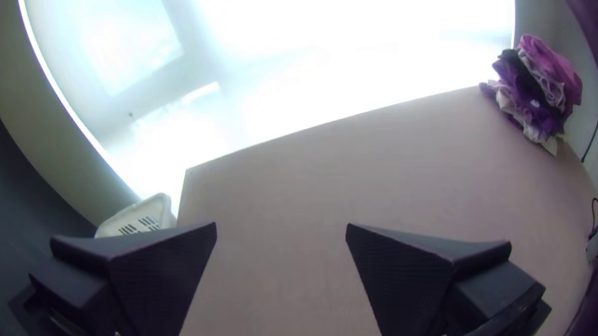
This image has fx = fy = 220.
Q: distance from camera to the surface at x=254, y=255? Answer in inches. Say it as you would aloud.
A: fourteen inches
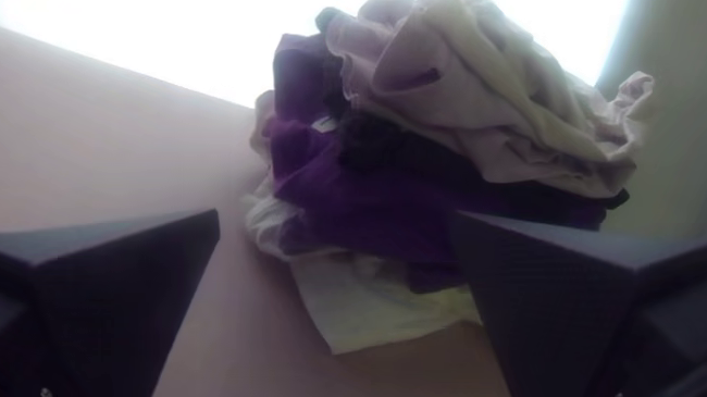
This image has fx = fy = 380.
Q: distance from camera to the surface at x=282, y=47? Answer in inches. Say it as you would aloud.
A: thirteen inches
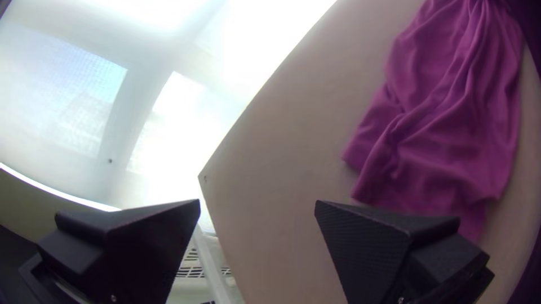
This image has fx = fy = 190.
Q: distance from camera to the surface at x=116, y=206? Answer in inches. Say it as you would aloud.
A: twenty-one inches
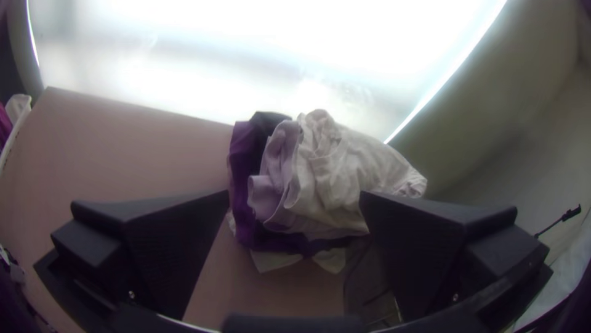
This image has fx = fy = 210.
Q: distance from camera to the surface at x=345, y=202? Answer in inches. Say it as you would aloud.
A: twelve inches
